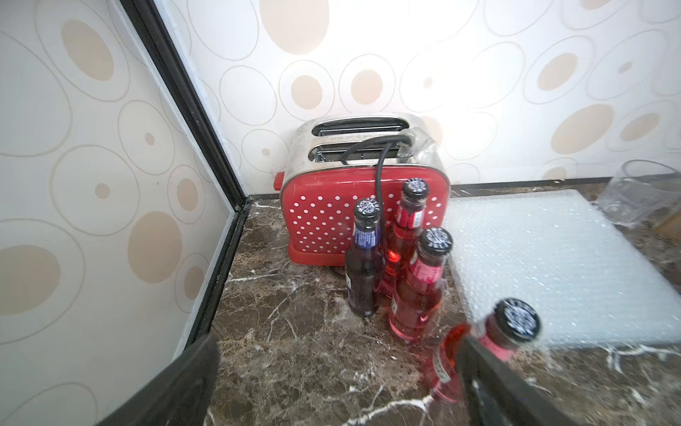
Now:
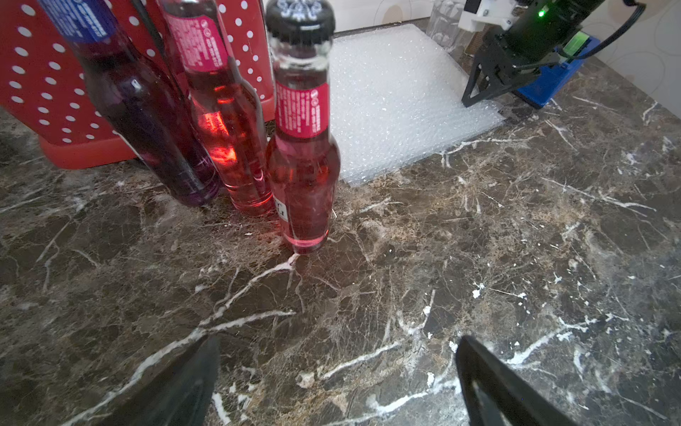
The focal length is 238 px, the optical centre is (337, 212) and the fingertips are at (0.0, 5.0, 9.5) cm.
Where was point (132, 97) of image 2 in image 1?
[367, 269]
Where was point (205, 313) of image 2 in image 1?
[353, 414]
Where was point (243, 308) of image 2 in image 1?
[380, 425]
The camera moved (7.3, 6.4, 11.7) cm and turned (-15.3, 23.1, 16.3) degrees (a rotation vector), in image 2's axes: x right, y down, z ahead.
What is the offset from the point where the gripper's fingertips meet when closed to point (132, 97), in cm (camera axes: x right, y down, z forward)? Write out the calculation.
Same point in image 1: (367, 269)
Lens distortion: small
Corrected for the turn = (367, 269) rotated by (15.3, -23.1, -16.3) degrees = (276, 208)
Parallax in x = 276 − 132 = 144 px
Pixels from centre = 276 − 337 = -61 px
Depth = (focal length × move right − pixels from centre × move ahead) ÷ parallax = (238 × 7.3 − (-61) × 11.7) ÷ 144 = (1737.4 − (-713.7)) ÷ 144 = 2451.1 ÷ 144 = 17.0 cm
Right of the camera ≈ -14.7 cm
Down from the camera ≈ -7.7 cm
From the fingertips = (right, down, depth) − fingertips = (-14.7, -7.7, 17.0) − (0.0, 5.0, 9.5) = (-14.7, -12.7, 7.5) cm
Between the fingers? no
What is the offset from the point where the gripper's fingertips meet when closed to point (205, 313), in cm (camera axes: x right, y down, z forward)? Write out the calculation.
Same point in image 1: (353, 414)
Lens distortion: small
Corrected for the turn = (353, 414) rotated by (15.3, -23.1, -16.3) degrees = (301, 327)
Parallax in x = 301 − 205 = 96 px
Pixels from centre = 301 − 337 = -36 px
Depth = (focal length × move right − pixels from centre × move ahead) ÷ parallax = (238 × 7.3 − (-36) × 11.7) ÷ 96 = (1737.4 − (-421.2)) ÷ 96 = 2158.6 ÷ 96 = 22.5 cm
Right of the camera ≈ -12.4 cm
Down from the camera ≈ 8.9 cm
From the fingertips = (right, down, depth) − fingertips = (-12.4, 8.9, 22.5) − (0.0, 5.0, 9.5) = (-12.4, 3.9, 13.0) cm
Between the fingers? no
